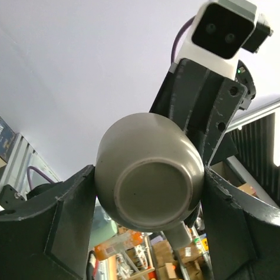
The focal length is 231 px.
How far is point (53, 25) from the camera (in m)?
0.559
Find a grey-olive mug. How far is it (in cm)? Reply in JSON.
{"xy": [149, 174], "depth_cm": 10.8}
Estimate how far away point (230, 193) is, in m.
0.097
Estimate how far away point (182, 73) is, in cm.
18.4
